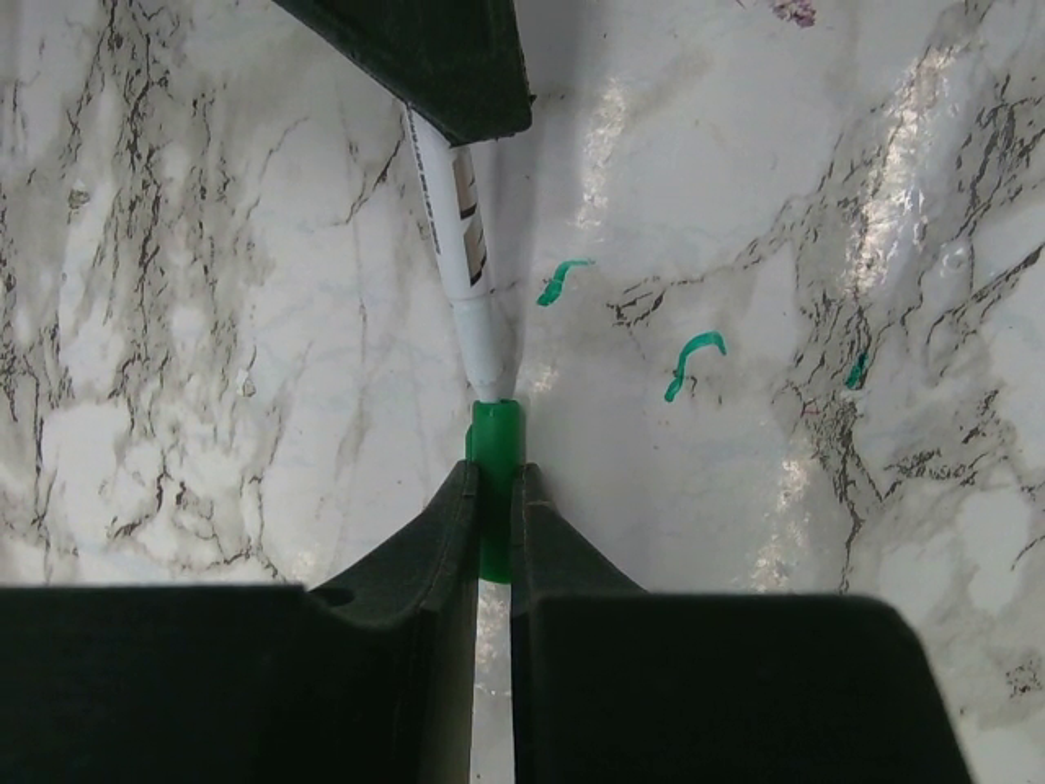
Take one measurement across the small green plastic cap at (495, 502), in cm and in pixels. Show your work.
Actual size ≈ 4.2 cm
Edge pixels: (495, 404), (495, 582)
Size in pixels = 582 − 404 = 178 px
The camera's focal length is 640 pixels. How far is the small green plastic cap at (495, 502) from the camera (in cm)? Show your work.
Depth = focal length × actual size / size in pixels = 640 × 4.2 / 178 = 15.1 cm
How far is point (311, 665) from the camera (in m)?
0.043
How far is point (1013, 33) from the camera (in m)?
0.126
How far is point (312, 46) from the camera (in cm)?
15.3
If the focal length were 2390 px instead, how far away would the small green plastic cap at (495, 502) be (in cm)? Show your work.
Depth = focal length × actual size / size in pixels = 2390 × 4.2 / 178 = 56.4 cm
